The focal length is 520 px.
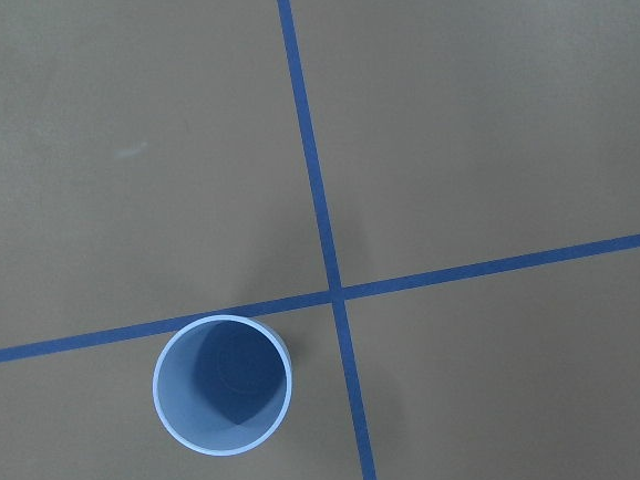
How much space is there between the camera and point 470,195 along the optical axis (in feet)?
1.343

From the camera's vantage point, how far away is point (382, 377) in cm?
39.7

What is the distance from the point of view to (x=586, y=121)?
414 mm

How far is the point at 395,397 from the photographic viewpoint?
1.296 feet

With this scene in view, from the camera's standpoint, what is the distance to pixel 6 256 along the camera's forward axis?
40.9 centimetres

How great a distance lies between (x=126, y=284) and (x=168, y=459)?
13.9cm

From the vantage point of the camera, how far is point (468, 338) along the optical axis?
399 millimetres

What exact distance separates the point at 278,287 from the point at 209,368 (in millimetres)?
80

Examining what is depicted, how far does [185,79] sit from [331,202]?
156 millimetres

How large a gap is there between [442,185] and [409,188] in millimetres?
27

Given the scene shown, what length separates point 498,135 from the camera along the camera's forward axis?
0.414 metres

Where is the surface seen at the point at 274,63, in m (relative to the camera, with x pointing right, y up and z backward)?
(-0.037, 0.144, -0.422)

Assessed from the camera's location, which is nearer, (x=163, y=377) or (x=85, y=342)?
(x=163, y=377)

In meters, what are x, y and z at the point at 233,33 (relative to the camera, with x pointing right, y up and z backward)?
(-0.071, 0.169, -0.425)

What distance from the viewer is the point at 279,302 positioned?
15.85 inches

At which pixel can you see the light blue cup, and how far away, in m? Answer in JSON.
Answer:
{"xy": [223, 385], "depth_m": 0.393}

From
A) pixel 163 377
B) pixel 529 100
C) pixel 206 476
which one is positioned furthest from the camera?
pixel 529 100

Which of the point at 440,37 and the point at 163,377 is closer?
the point at 163,377
